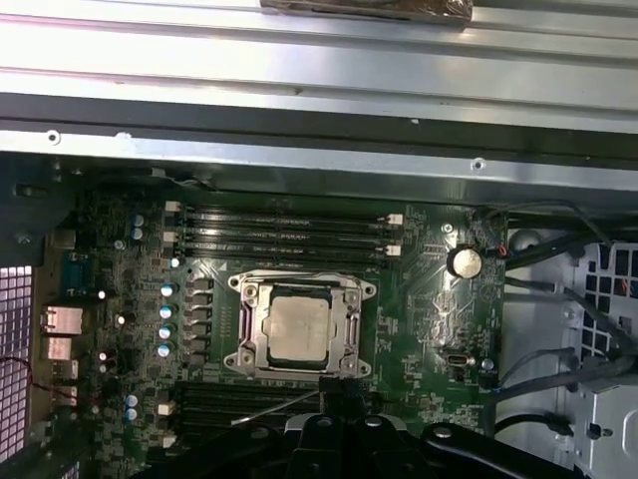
Which is closer to where the photo was taken from, the case wall near (300, 150) or the cpu near (300, 330)?
Answer:
the case wall
Quick one: depth of the point at (261, 289)? No need to be exact.
Answer:
about 273 mm
What distance separates the metal bracket near (244, 334) from the camera? No need to be exact.
Answer:
about 275 mm
Looking at this photo, is the point at (494, 126) farther from the camera than the point at (34, 30)?
Answer:
no
What is the direct line distance between the case wall near (300, 150) and the metal bracket near (244, 334)? No need to be exact.
Answer:
about 180 mm
